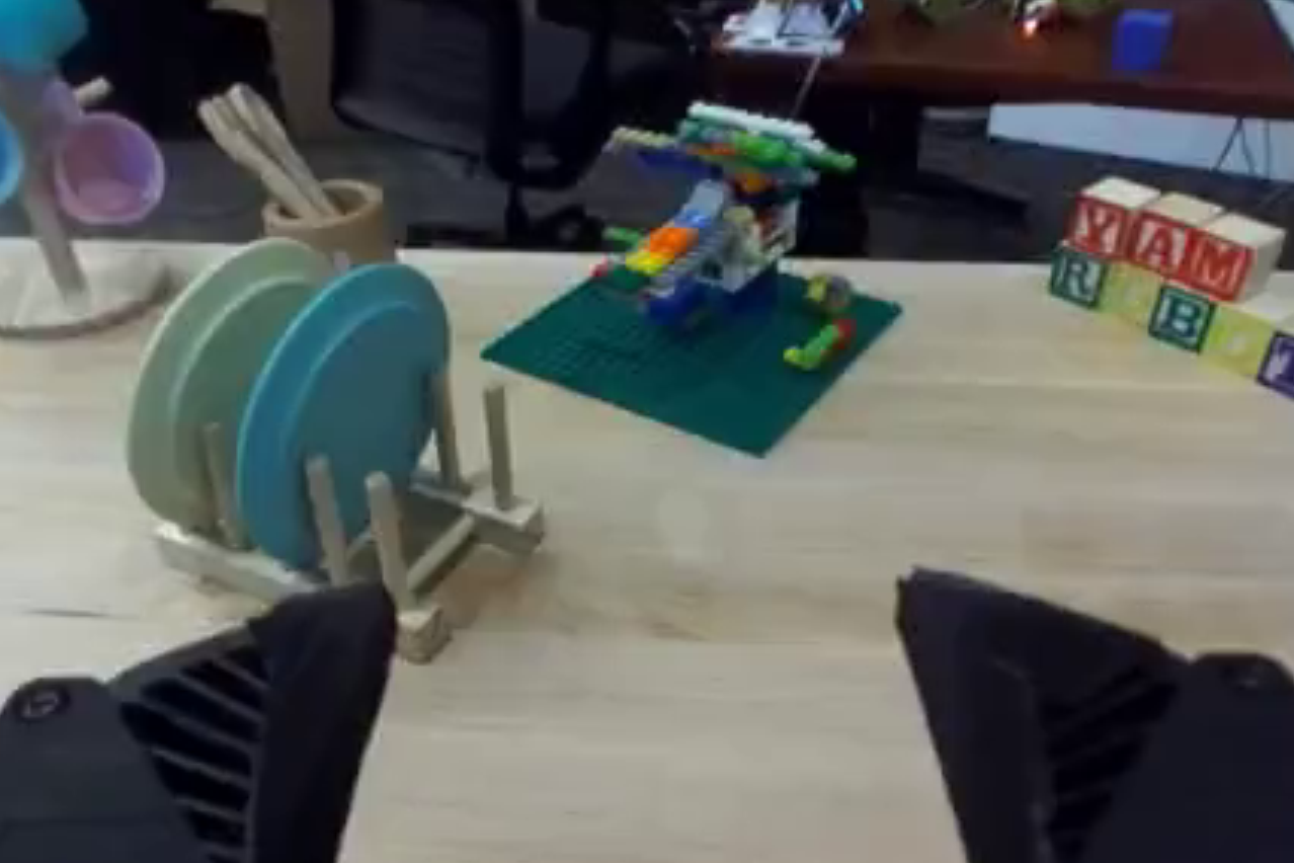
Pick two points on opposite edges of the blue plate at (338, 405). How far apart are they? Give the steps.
Real size ~ 11.0 cm
Edges: (271, 555), (412, 273)
Size in pixels = sqrt((412 - 271)**2 + (555 - 273)**2) = 315 px
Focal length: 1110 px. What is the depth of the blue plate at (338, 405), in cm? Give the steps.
Depth = focal length * real size / size in pixels = 1110 * 11.0 / 315 = 38.8 cm
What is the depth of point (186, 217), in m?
2.542
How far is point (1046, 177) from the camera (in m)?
2.584
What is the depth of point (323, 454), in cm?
37.6
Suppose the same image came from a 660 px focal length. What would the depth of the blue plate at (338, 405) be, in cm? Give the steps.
Depth = focal length * real size / size in pixels = 660 * 11.0 / 315 = 23.0 cm
